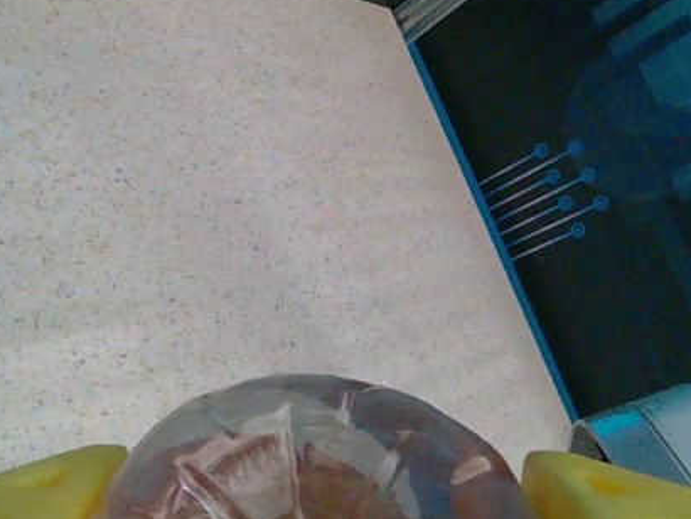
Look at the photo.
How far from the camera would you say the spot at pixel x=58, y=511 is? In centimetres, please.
Approx. 7.0cm.
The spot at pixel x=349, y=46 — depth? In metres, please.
Approx. 0.789m.
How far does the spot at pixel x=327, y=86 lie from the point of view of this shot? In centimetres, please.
Approx. 72.1cm.
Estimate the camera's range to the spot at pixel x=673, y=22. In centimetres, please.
Approx. 72.5cm.
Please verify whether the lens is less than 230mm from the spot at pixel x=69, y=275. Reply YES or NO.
NO.
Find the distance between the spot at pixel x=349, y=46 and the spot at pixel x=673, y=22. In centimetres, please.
Approx. 36.0cm.
